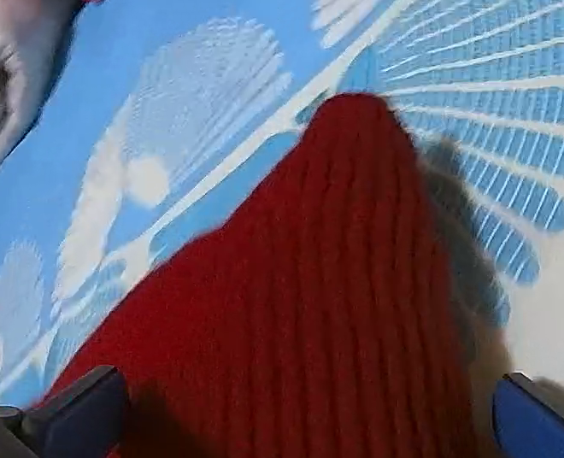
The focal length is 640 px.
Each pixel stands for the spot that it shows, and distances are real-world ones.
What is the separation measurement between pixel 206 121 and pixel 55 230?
0.778 feet

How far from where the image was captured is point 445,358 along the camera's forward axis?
145 mm

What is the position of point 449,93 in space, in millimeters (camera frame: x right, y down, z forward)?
(59, -48, 218)

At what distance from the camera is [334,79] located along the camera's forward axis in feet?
0.921

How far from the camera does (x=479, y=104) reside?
20.4 cm

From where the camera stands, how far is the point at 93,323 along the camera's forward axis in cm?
40.8

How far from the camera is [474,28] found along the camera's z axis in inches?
8.66

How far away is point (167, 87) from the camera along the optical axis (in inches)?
16.98

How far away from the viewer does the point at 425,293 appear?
15.6 cm

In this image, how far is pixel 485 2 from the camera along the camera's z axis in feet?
0.721

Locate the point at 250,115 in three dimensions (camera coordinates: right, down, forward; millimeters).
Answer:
(-16, -59, 330)

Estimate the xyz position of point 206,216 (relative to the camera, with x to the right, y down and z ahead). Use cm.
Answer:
(-3.9, -0.6, 33.1)

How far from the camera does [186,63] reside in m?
0.421
